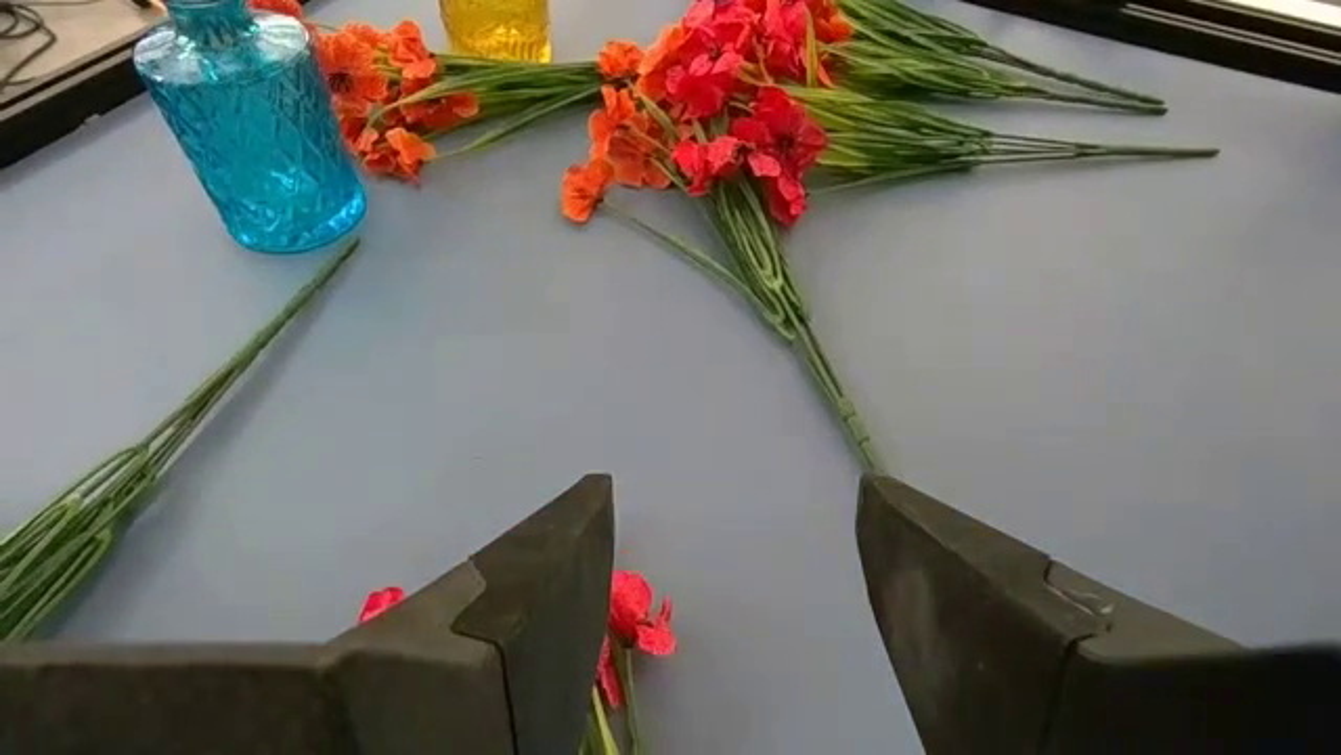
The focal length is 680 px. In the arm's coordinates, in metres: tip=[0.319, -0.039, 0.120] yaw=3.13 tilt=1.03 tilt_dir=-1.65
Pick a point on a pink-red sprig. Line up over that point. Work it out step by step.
Pink-red sprig: pixel (631, 615)
Going straight down, the gripper lands at: (662, 702)
Offset right in the image ~ -0.011 m
Offset up in the image ~ 0.019 m
Image right, in the arm's axes = (cos(yaw), sin(yaw)) = (cos(3.13), sin(3.13)) = (-1.000, 0.012)
Image up, in the arm's axes = (-sin(yaw), cos(yaw)) = (-0.012, -1.000)
Move = offset right * image right + offset up * image up = -0.011 * (-1.000, 0.012) + 0.019 * (-0.012, -1.000) = (0.011, -0.019) m
New position = tip + move = (0.319, -0.039) + (0.011, -0.019) = (0.330, -0.058) m
Length of the move = sqrt(0.011**2 + (-0.019)**2) = 0.022 m
Lined up before the move (within 0.02 m)? 0.022 >= 0.02, so no
